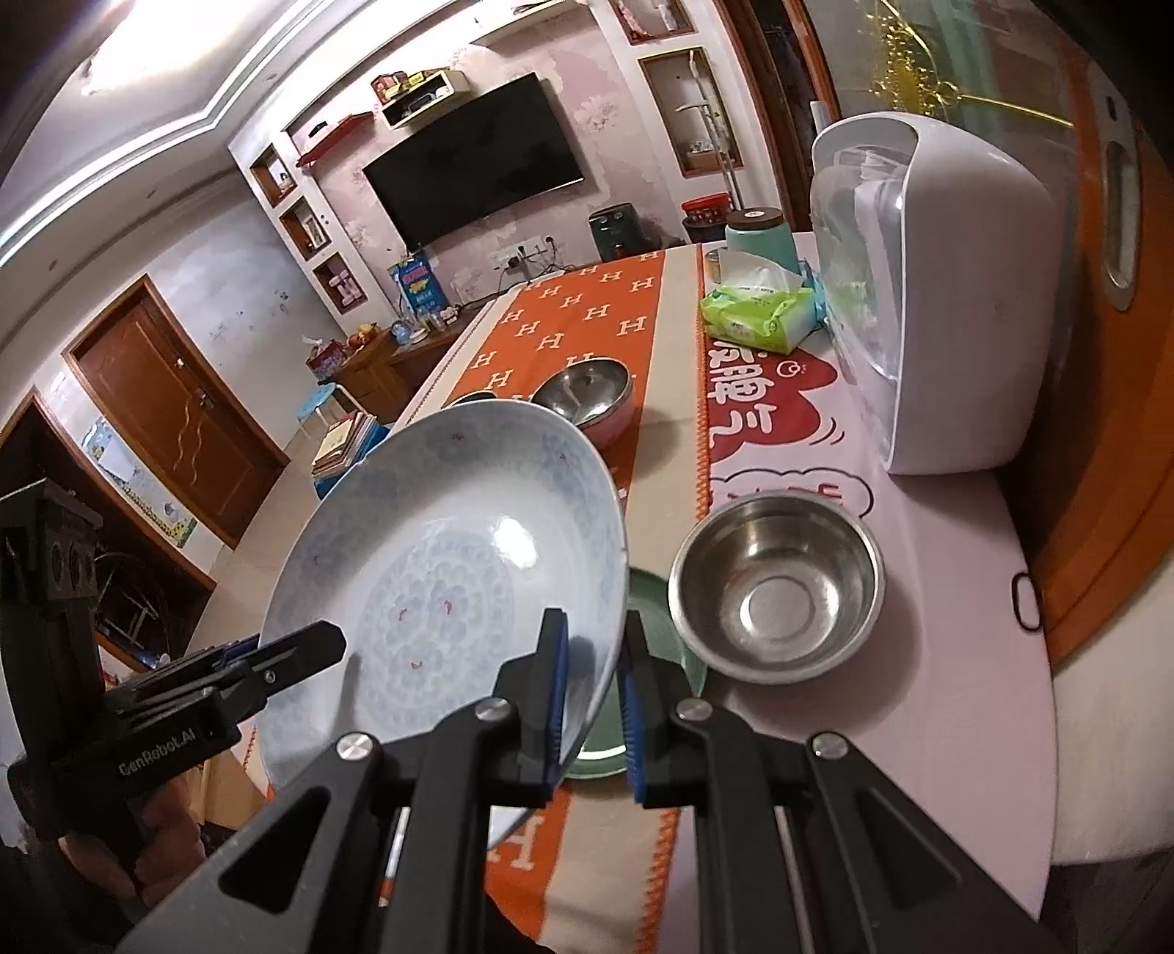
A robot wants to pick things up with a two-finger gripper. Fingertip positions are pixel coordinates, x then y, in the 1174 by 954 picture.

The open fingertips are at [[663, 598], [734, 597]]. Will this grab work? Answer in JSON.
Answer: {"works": true}

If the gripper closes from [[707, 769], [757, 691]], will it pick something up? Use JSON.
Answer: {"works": false, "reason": "finger_hits_object"}

